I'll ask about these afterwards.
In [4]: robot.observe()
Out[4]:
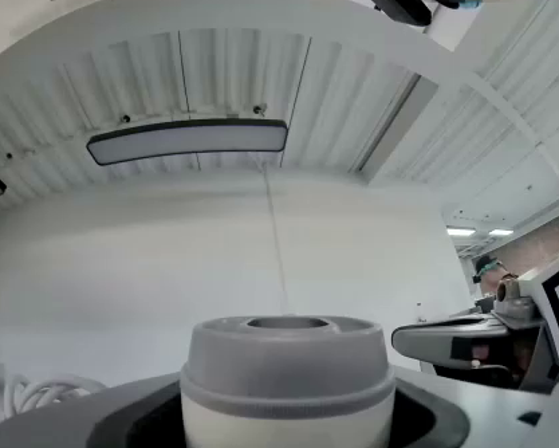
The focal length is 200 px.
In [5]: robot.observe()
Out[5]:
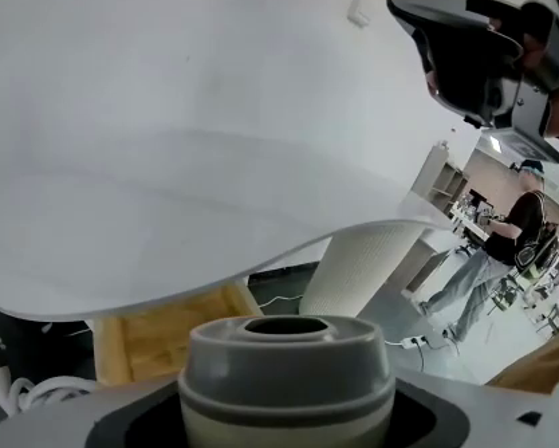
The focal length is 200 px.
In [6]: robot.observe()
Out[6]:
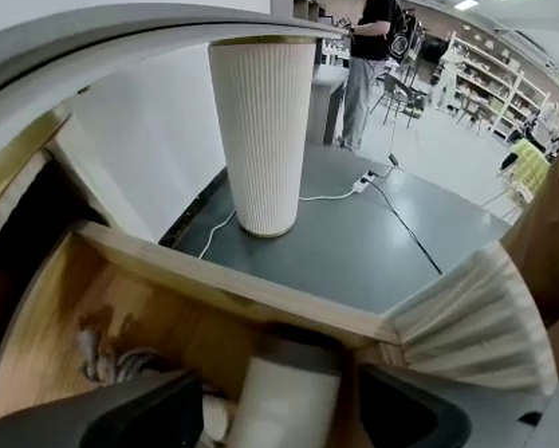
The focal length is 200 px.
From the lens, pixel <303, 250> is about 0.84 m away.
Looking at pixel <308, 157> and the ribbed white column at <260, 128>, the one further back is pixel <308, 157>.
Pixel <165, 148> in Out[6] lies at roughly 0.73 m from the camera.
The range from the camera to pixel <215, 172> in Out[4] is 1.71 m.
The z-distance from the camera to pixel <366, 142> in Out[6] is 2.08 m.
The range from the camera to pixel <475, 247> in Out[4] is 3.77 m.
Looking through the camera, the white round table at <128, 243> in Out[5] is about 0.19 m away.
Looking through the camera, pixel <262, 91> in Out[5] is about 0.64 m away.
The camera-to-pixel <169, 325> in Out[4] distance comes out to 1.05 m.
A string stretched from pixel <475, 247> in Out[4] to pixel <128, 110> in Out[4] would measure 6.42 m.
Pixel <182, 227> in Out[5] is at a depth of 0.23 m.
